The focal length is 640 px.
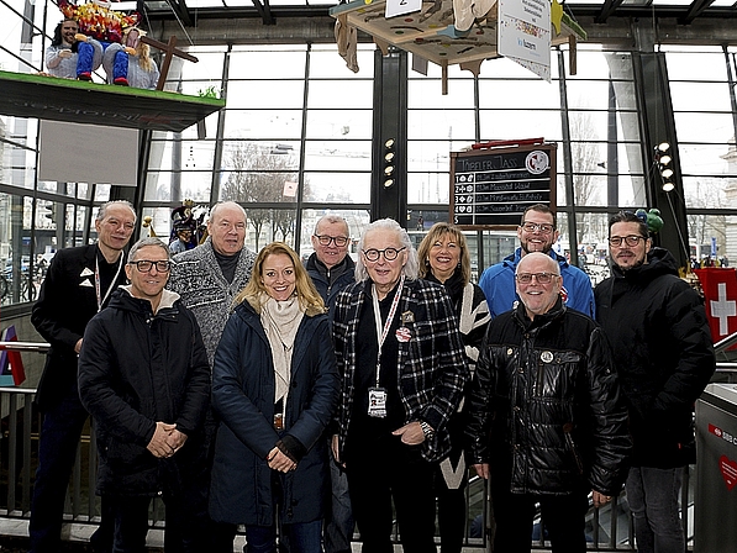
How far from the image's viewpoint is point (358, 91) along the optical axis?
9.77 metres

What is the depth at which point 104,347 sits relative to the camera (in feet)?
7.62

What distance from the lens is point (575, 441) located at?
2252 millimetres

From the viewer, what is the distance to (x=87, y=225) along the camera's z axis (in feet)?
32.0

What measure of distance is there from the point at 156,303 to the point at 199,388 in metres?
0.37

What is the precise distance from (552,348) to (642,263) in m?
0.71

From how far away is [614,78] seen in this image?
9.88m

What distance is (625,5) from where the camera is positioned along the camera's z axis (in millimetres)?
9650

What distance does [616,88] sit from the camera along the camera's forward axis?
9837 millimetres

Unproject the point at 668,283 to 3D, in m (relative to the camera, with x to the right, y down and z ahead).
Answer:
(1.20, 0.03, 2.58)

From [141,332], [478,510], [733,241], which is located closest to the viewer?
[141,332]

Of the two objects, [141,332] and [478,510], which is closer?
[141,332]

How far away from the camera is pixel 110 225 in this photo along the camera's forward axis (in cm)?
288

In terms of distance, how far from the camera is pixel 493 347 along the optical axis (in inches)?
94.0

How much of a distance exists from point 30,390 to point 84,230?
701cm

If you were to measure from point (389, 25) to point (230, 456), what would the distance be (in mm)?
2014

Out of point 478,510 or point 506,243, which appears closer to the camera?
point 478,510

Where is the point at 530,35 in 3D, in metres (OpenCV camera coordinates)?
(0.67, -0.99, 2.66)

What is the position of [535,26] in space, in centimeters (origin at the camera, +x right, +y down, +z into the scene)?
(69, -104, 268)

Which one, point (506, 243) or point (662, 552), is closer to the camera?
point (662, 552)

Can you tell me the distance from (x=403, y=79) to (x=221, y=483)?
8.25 meters

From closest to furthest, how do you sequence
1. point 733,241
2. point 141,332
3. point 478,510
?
point 141,332
point 478,510
point 733,241

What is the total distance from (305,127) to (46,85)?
723cm
